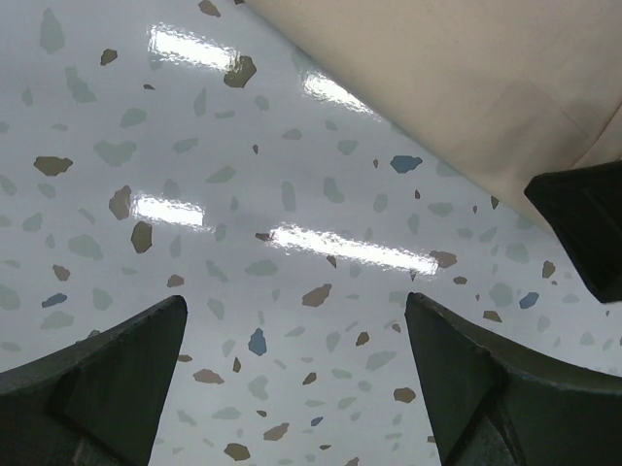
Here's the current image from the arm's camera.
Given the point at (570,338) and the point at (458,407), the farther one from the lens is the point at (570,338).
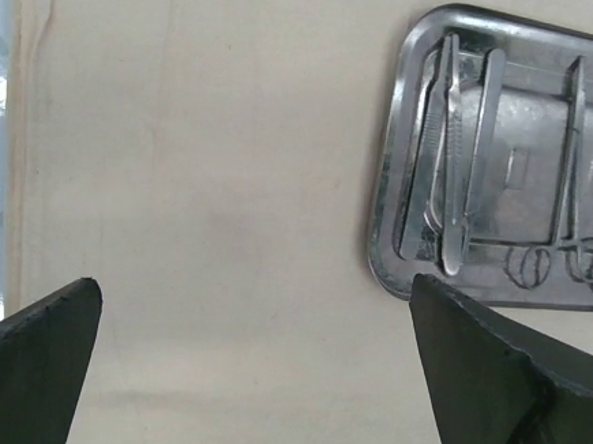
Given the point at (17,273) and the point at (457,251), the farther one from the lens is the point at (457,251).
